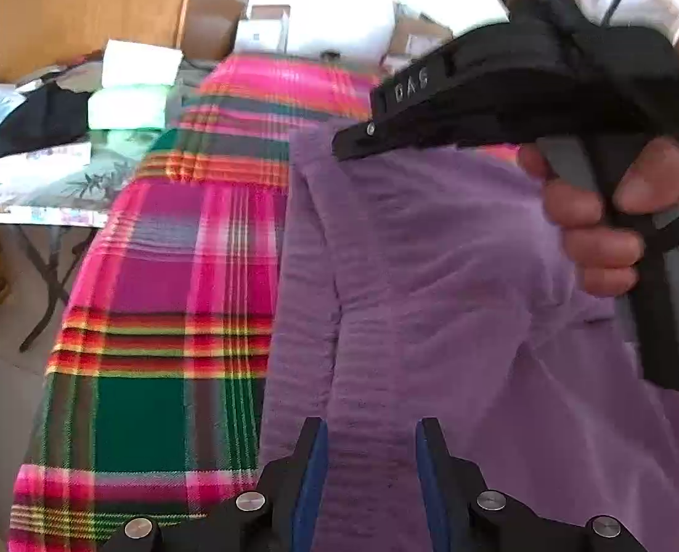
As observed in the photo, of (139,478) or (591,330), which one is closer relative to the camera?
(139,478)

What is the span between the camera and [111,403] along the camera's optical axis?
0.391ft

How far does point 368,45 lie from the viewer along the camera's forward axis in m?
1.263

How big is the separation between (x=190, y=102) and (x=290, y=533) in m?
0.334

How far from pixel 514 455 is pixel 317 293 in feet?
0.386

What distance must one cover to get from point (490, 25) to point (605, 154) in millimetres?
59

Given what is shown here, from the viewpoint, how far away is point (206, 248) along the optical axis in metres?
0.186

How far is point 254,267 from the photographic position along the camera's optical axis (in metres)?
0.185

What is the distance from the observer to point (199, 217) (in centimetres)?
20.0

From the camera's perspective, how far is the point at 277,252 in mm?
197

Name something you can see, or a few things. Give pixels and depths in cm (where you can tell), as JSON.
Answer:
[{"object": "purple garment", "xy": [439, 288]}, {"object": "plaid bedspread", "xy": [162, 288], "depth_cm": 16.1}]

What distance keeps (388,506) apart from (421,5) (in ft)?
4.956

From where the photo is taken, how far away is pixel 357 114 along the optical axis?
1.187 feet

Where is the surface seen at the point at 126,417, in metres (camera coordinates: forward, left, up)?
(0.118, 0.080, -0.049)

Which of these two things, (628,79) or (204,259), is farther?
(204,259)

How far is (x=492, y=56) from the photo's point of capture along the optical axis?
94 millimetres

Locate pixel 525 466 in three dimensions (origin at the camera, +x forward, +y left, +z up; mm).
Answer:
(141, -84, -84)
